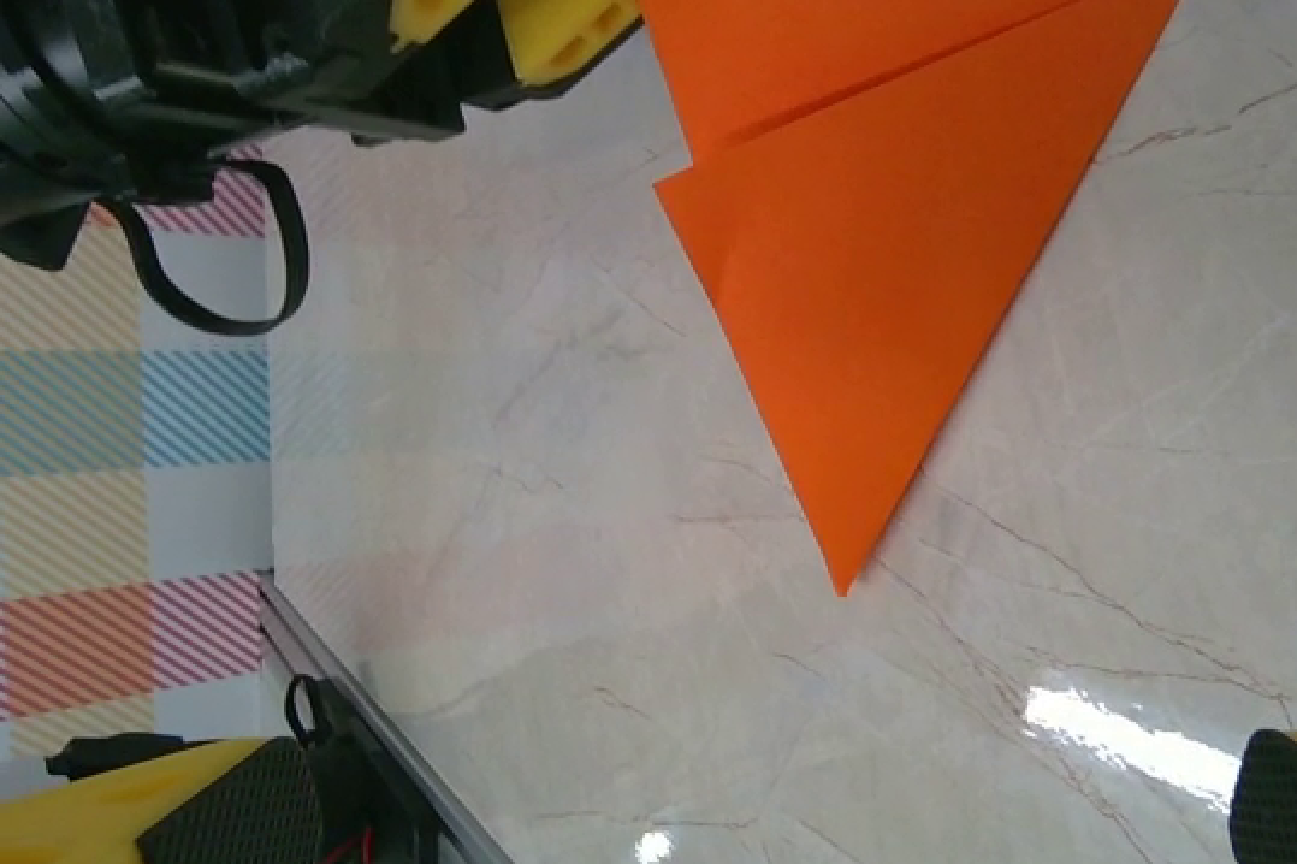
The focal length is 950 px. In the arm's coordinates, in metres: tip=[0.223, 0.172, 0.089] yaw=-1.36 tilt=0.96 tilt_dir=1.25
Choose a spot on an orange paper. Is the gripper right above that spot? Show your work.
Orange paper: at (905, 37)
Where the gripper would land: (1195, 641)
Offset right in the picture: about -0.038 m
Offset up in the picture: about 0.098 m
Picture right, in the arm's axes = (cos(yaw), sin(yaw)) = (cos(-1.36), sin(-1.36)) = (0.209, -0.978)
Picture up, in the arm's axes = (-sin(yaw), cos(yaw)) = (0.978, 0.209)
Move = offset right * picture right + offset up * picture up = -0.038 * (0.209, -0.978) + 0.098 * (0.978, 0.209) = (0.088, 0.058) m
New position = tip + move = (0.223, 0.172) + (0.088, 0.058) = (0.311, 0.230) m
Length of the move = sqrt(0.088^2 + 0.058^2) = 0.105 m
Lined up (within 0.02 m)? 0.105 >= 0.02, so no
